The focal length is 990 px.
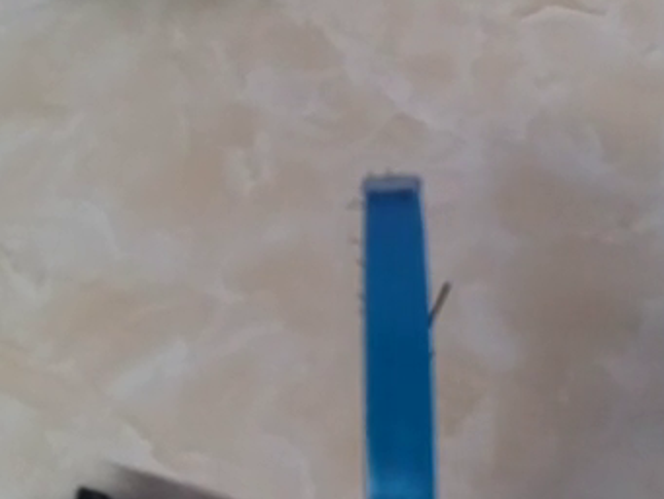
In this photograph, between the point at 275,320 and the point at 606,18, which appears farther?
the point at 606,18

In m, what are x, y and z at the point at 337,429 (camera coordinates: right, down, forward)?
(0.001, 0.045, 0.248)

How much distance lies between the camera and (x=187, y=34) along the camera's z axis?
0.29 metres

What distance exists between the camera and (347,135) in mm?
279

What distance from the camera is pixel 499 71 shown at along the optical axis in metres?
0.29

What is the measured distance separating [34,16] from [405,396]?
22.8cm

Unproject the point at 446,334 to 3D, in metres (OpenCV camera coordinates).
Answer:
(0.030, 0.022, 0.257)

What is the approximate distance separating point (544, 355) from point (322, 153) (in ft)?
0.27

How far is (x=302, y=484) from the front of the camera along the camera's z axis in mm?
243

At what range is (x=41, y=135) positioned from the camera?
28.0 cm

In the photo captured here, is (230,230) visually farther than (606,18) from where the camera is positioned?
No

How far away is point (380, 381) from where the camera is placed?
0.11 m

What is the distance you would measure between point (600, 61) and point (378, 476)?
0.695 feet

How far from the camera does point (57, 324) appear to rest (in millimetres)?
259

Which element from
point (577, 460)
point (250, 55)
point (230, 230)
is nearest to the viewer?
point (577, 460)

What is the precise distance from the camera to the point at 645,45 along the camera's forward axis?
0.29 meters

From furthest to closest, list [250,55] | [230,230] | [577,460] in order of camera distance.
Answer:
1. [250,55]
2. [230,230]
3. [577,460]

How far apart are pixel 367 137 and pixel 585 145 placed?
0.06 meters

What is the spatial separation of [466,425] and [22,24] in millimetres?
178

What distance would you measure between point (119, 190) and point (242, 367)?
0.06 meters

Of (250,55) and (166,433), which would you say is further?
(250,55)

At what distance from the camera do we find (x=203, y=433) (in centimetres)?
24.8

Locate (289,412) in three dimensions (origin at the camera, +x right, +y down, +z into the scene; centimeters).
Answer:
(-1.1, 4.1, 25.0)
